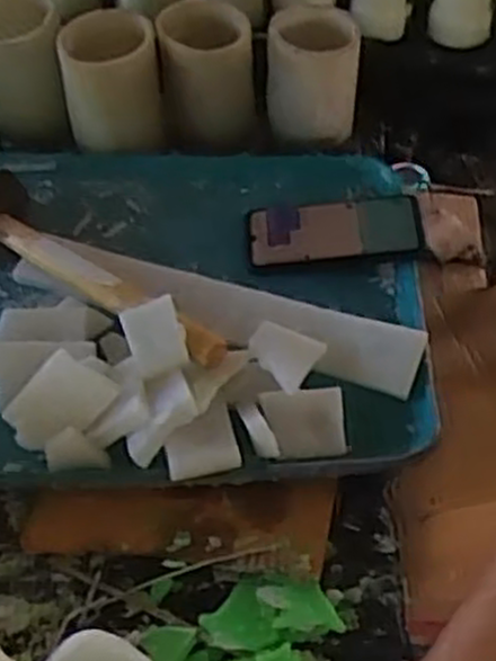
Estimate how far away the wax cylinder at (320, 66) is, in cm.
88.8
